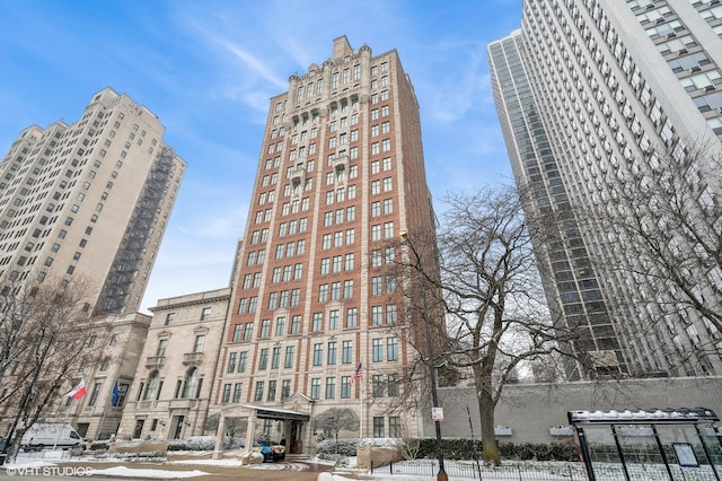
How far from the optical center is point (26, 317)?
2950 centimetres

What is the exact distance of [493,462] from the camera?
18688 mm

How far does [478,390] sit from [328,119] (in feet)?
168

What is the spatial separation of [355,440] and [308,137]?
4556 centimetres

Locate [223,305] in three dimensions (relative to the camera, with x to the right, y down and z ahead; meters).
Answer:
(-18.49, 8.75, 49.75)

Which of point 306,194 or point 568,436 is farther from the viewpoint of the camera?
point 306,194

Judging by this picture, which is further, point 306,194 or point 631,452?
point 306,194

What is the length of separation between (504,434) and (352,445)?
12864 mm

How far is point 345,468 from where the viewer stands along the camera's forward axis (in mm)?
23172

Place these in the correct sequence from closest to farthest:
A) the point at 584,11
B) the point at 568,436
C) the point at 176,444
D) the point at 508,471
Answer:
1. the point at 508,471
2. the point at 568,436
3. the point at 176,444
4. the point at 584,11

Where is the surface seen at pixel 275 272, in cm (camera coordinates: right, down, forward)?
(-1137, 429, 4925)

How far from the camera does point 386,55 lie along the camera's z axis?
62.8m

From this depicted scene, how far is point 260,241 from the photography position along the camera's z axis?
53.7 meters

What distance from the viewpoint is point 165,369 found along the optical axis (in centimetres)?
4694

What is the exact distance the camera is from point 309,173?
185 feet

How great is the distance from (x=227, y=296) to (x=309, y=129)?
1191 inches

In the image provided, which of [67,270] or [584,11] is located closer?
[584,11]

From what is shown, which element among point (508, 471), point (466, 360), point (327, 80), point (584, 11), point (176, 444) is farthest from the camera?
point (327, 80)

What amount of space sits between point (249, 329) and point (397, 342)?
19.5 metres

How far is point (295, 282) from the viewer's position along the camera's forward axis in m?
47.1

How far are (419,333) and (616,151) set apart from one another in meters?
39.9

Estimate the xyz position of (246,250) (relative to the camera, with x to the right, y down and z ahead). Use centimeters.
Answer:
(-1657, 139, 5338)

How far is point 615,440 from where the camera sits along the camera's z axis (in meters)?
14.0
